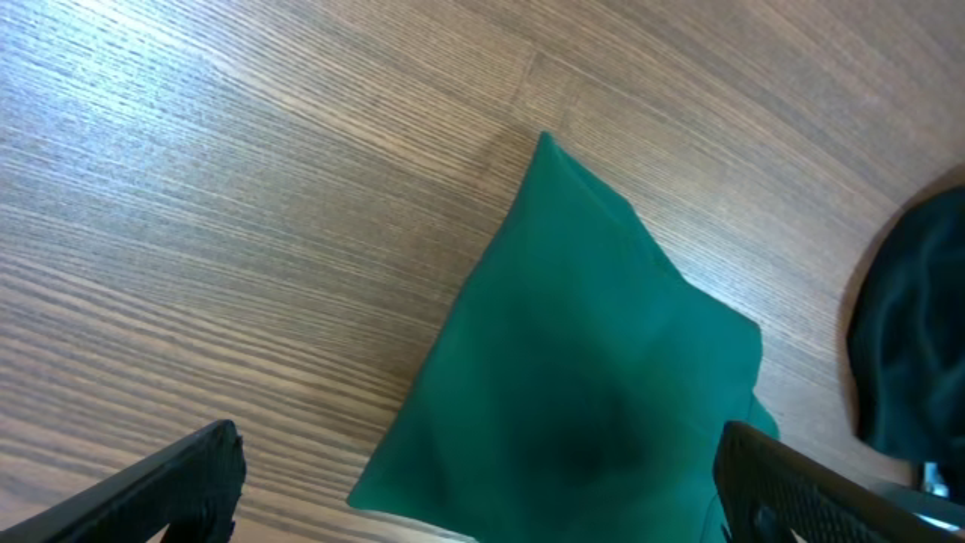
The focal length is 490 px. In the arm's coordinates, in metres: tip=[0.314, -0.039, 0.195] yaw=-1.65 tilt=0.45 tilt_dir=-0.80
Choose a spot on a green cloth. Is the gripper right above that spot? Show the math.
Green cloth: pixel (584, 383)
Going straight down, the gripper lands at: (375, 287)
Offset right in the picture ≈ 0.122 m
Offset up in the picture ≈ -0.060 m
Picture right, in the arm's axes = (cos(yaw), sin(yaw)) = (cos(-1.65), sin(-1.65)) = (-0.079, -0.997)
Picture up, in the arm's axes = (-sin(yaw), cos(yaw)) = (0.997, -0.079)
Move = offset right × picture right + offset up × picture up = 0.122 × (-0.079, -0.997) + (-0.060) × (0.997, -0.079) = (-0.069, -0.117) m
Goal = tip + move = (0.314, -0.039) + (-0.069, -0.117) = (0.245, -0.156) m
Distance to move = √((-0.069)² + (-0.117)²) = 0.136 m
Lined up (within 0.02 m)? 0.136 ≥ 0.02, so no
